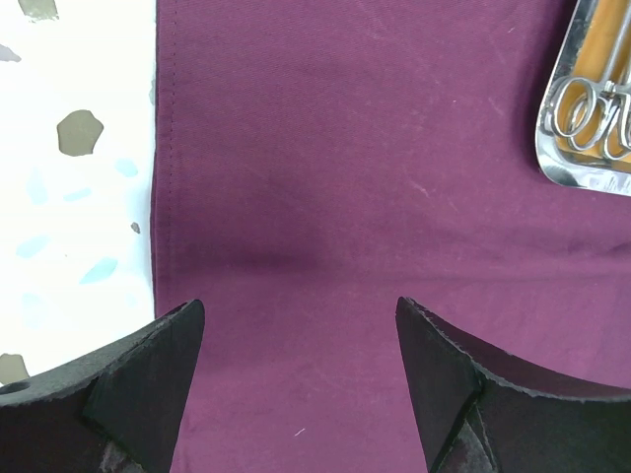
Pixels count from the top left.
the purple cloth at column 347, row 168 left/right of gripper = right
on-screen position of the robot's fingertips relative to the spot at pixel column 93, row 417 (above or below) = above
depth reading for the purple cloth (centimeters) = 17.6
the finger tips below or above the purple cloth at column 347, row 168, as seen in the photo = below
